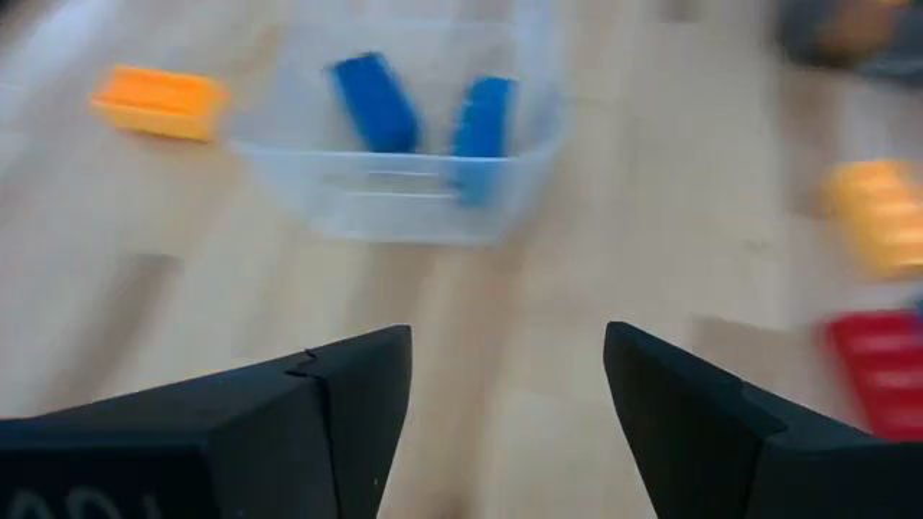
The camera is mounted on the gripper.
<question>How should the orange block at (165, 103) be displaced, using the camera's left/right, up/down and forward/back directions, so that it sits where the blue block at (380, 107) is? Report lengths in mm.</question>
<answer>right by 128, down by 5, back by 5</answer>
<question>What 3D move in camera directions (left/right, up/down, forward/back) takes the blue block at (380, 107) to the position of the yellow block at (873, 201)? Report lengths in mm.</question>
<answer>right by 267, down by 56, back by 20</answer>
